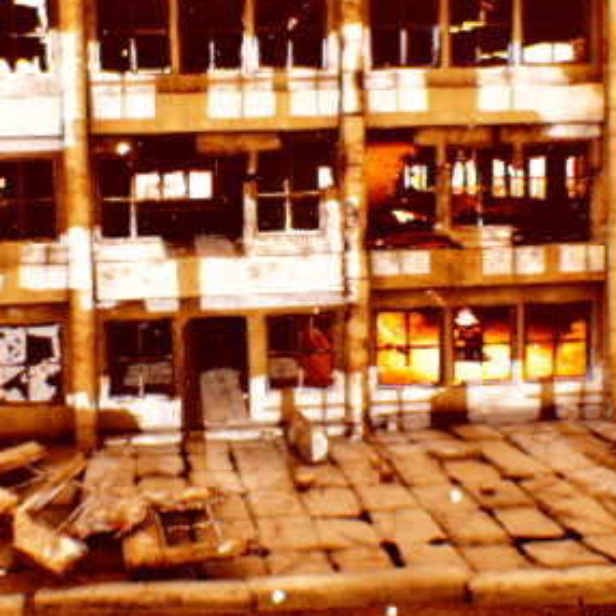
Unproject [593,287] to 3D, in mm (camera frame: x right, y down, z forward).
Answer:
(5290, -532, 14366)

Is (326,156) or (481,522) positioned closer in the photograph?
(481,522)

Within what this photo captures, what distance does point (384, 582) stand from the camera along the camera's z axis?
8555 mm

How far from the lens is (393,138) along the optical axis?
22614 millimetres

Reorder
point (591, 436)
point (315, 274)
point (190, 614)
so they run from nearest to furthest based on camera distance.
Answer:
point (190, 614) < point (315, 274) < point (591, 436)

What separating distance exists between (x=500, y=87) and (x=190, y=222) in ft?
45.3

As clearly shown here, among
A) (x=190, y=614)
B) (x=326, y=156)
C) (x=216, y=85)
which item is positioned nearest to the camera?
(x=190, y=614)

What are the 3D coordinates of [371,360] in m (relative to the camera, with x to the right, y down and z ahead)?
(1.09, 0.89, 13.64)

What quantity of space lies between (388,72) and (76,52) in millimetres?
5717

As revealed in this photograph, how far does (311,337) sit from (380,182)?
49.7ft

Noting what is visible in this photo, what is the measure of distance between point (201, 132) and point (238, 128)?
67 centimetres

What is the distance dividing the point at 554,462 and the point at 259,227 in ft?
36.8

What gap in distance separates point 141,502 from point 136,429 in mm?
3893

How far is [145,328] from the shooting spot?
2120 centimetres

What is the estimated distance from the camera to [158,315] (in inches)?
495

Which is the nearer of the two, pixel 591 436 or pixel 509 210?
pixel 591 436

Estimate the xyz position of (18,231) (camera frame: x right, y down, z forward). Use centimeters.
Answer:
(-744, -196, 1662)

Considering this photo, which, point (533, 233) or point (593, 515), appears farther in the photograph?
point (533, 233)

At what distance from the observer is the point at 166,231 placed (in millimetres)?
20067

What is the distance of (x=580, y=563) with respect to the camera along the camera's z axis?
9489mm

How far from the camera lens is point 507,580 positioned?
28.8 ft

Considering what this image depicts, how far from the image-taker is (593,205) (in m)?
14.3

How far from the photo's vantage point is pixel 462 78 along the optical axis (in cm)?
1304
